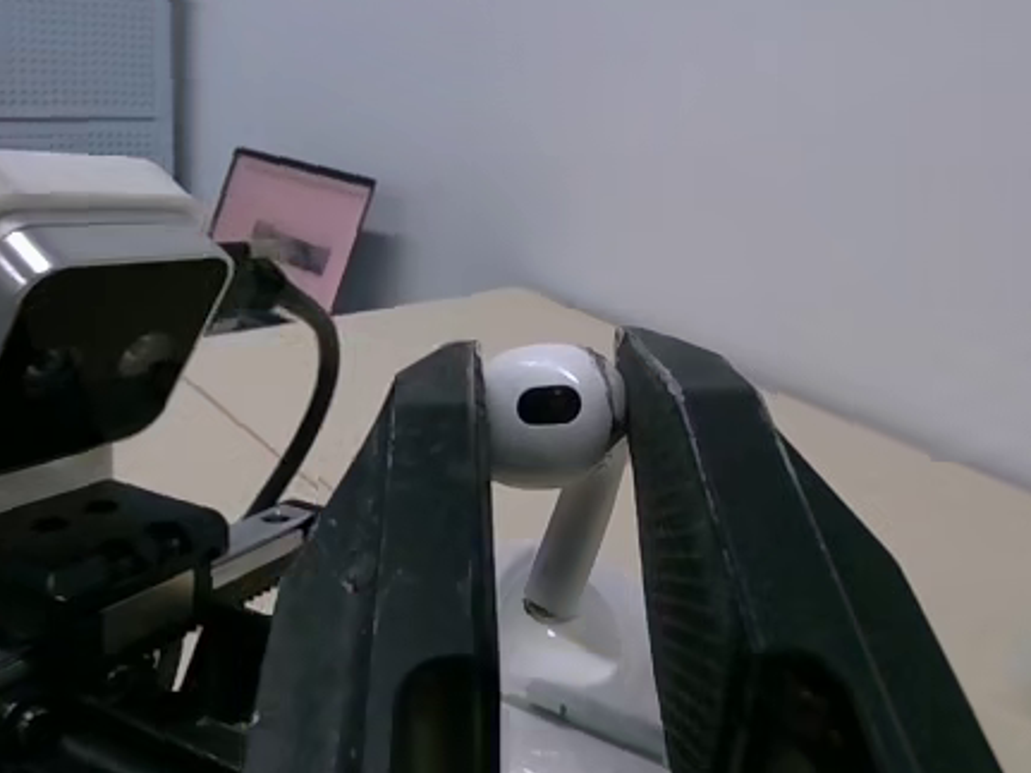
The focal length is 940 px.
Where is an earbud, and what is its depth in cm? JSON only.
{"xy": [553, 396], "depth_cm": 10.0}
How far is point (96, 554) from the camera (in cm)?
14.5
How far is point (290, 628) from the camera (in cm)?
6.2
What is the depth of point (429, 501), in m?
0.07
